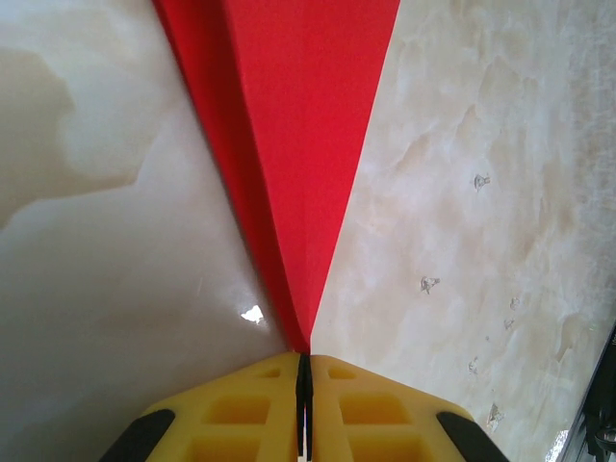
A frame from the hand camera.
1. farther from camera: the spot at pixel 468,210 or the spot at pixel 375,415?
the spot at pixel 468,210
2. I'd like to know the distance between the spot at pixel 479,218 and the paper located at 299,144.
4.0 inches
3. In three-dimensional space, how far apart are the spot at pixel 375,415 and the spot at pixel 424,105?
4.0 inches
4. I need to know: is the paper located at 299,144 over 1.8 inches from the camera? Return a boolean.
true
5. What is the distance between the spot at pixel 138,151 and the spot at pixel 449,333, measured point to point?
5.1 inches
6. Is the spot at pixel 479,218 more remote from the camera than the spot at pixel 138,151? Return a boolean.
true
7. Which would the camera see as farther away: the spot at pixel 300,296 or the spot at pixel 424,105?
the spot at pixel 424,105
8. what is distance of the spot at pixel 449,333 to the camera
5.8 inches
